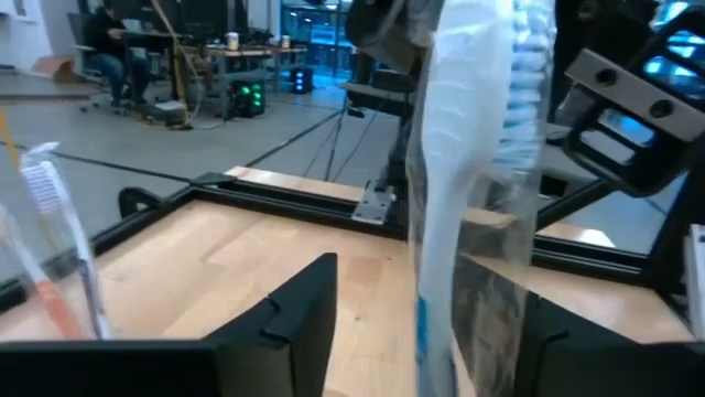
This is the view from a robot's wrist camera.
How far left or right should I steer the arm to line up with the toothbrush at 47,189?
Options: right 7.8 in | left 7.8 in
left 7.8 in
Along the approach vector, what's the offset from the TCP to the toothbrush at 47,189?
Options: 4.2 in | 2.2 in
4.2 in
